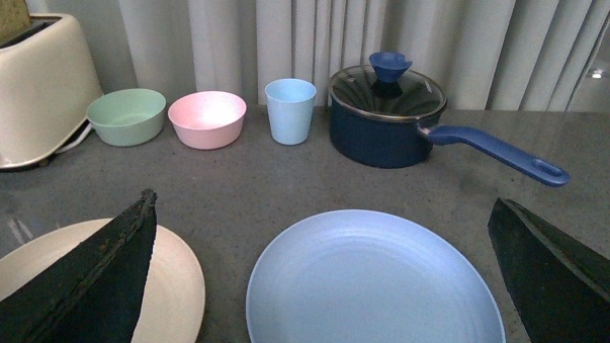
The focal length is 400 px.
Lateral offset direction of the cream plate at <170, 286> relative to the TCP: left or right? -> left
Across and up/down, how far is the light blue plate at <372, 290> from where the TCP is pointing, in millimetres? A rough figure will do. -> right 76, then down 272
How far is the light blue plate at <372, 290> in front of your fingers, counting only the direction they point, in millimetres? A rough figure will do. Number only. -> 180
How far away from the fingertips is the long handle, in millimetres? A rough figure will do. Number only. -> 424
In the approach direction, what's the distance between the fingertips and the cream plate at <170, 286>, in millimetres? A rough figure will do. Number only. -> 173
To center the gripper's aim on the cream plate at <170, 286>, which vertical direction in the camera picture? -> down
